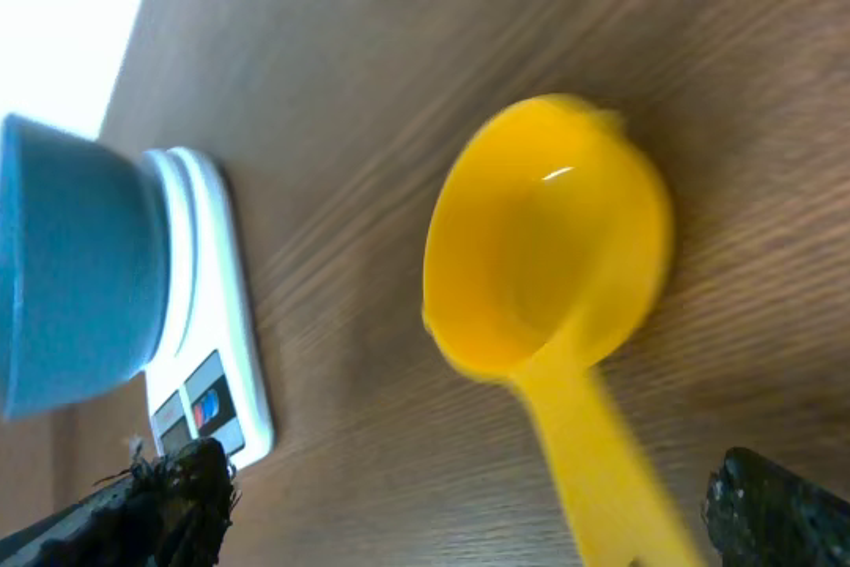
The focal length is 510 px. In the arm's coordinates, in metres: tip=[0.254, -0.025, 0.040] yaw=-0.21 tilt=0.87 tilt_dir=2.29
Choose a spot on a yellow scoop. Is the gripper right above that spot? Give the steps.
Yellow scoop: at (546, 270)
Going straight down, the gripper lands at: (620, 423)
Error right in the picture ≈ -0.020 m
Error up in the picture ≈ 0.041 m
Picture right, in the arm's axes = (cos(yaw), sin(yaw)) = (cos(-0.21), sin(-0.21)) = (0.978, -0.208)
Picture up, in the arm's axes = (-sin(yaw), cos(yaw)) = (0.208, 0.978)
Move = error right · picture right + error up · picture up = -0.020 · (0.978, -0.208) + 0.041 · (0.208, 0.978) = (-0.011, 0.044) m
Target = tip + move = (0.254, -0.025) + (-0.011, 0.044) = (0.243, 0.019) m
Distance to move = √((-0.011)² + 0.044²) = 0.045 m
Lined up (within 0.02 m)? 0.045 ≥ 0.02, so no
